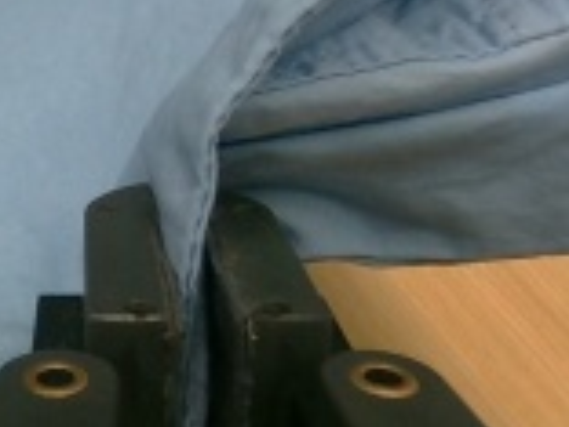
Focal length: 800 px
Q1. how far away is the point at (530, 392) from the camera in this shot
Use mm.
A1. About 286mm

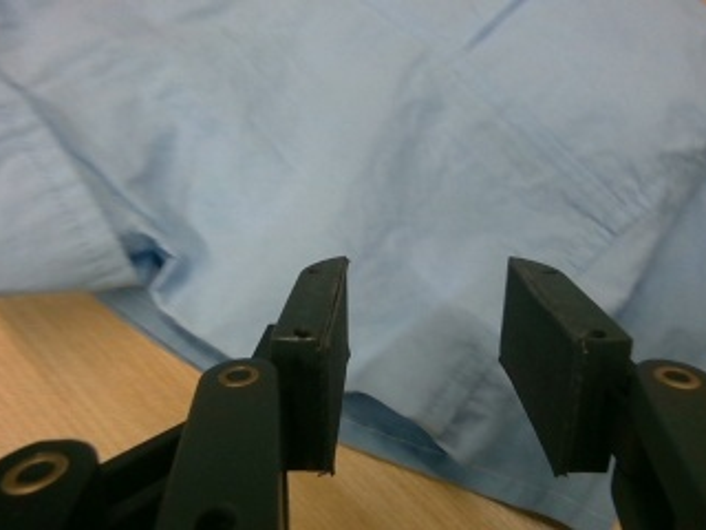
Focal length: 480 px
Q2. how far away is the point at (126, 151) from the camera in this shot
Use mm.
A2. About 157mm

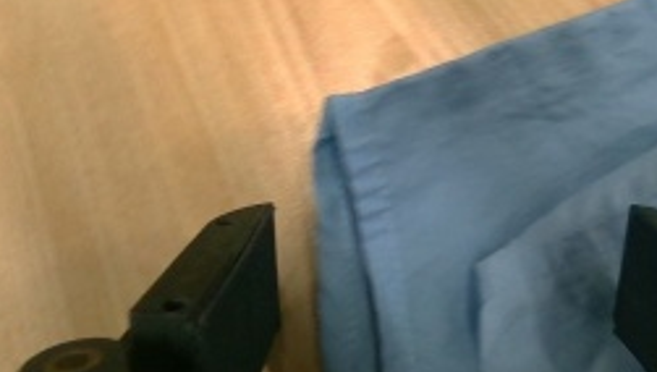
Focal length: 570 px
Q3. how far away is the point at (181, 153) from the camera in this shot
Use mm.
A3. About 127mm

